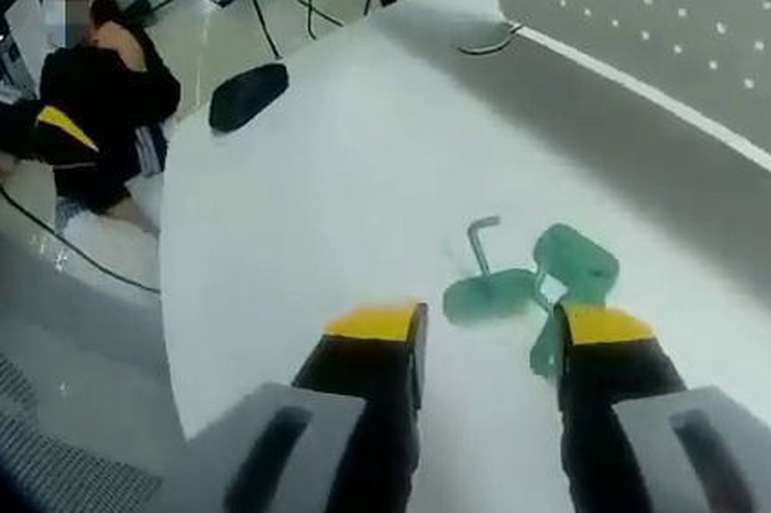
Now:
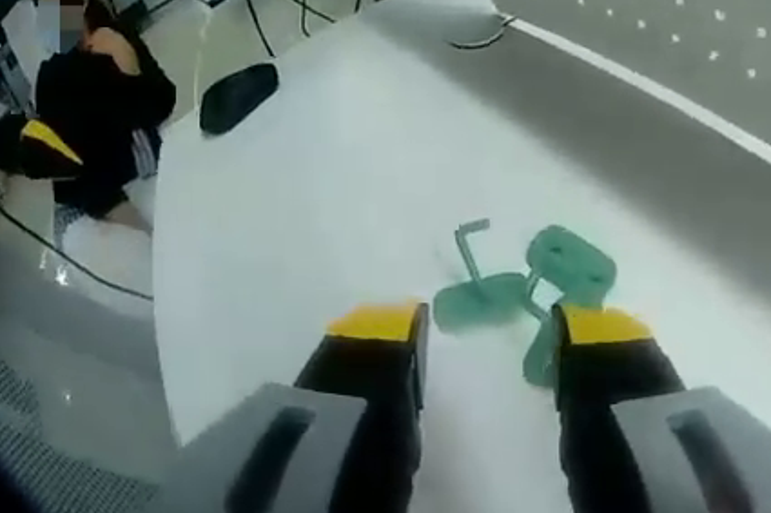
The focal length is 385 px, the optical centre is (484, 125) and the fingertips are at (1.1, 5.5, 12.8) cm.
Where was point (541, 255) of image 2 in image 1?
[548, 252]
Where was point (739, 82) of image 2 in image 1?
[736, 91]
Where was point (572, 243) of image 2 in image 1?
[576, 241]
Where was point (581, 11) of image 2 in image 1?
[587, 21]
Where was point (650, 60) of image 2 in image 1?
[651, 69]
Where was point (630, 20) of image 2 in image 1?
[634, 31]
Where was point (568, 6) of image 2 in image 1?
[575, 15]
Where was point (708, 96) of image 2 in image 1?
[706, 104]
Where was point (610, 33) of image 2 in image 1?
[614, 42]
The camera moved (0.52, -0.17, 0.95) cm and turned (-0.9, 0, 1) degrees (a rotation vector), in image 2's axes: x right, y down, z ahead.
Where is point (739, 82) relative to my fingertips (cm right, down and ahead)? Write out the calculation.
Match in image 1: (736, 91)
Lens distortion: too large to triangulate
Estimated depth ~ 18.2 cm
Right of the camera ~ 14.4 cm
Down from the camera ~ -2.4 cm
From the fingertips = (right, down, depth) - fingertips = (14.4, -2.4, 18.2) - (1.1, 5.5, 12.8) = (13.3, -7.9, 5.4) cm
Would closing now pinch that exact spot? no
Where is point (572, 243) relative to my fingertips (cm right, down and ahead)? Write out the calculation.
Match in image 1: (576, 241)
Lens distortion: small
With the camera's turn undone = (576, 241) rotated by (0.9, 0, -1) degrees = (578, 233)
Parallax in y = 233 - 243 = -10 px
Pixels from centre = 233 - 125 = 108 px
Depth = (focal length * move down - pixels from centre * move ahead) / parallax = (385 * (-0.17) - 108 * 0.95) / (-10) = (-65.45 - 102.6) / (-10) = -168.05 / (-10) = 16.8 cm
Right of the camera ~ 4.0 cm
Down from the camera ~ 5.5 cm
From the fingertips = (right, down, depth) - fingertips = (4.0, 5.5, 16.8) - (1.1, 5.5, 12.8) = (2.9, 0.0, 4.0) cm
Would closing now pinch that exact spot? no
